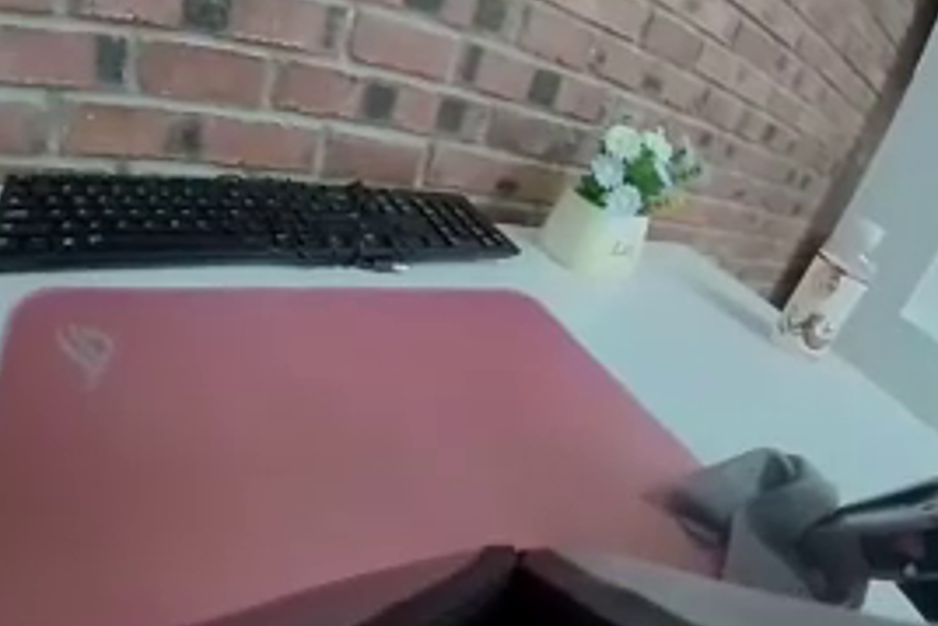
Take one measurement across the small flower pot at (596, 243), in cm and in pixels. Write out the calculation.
Real size ≈ 11.4 cm
Opposite edges: (547, 222), (640, 255)
Apparent size = sqrt((640 - 547)^2 + (255 - 222)^2) = 99 px
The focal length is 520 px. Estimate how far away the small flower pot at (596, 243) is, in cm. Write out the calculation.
Distance from the camera = focal length * real size / apparent size = 520 * 11.4 / 99 = 59.9 cm
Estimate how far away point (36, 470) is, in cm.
17.4
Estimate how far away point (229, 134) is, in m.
0.437
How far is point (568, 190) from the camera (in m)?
0.596
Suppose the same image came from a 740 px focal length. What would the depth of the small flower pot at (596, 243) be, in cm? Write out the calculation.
Distance from the camera = focal length * real size / apparent size = 740 * 11.4 / 99 = 85.2 cm
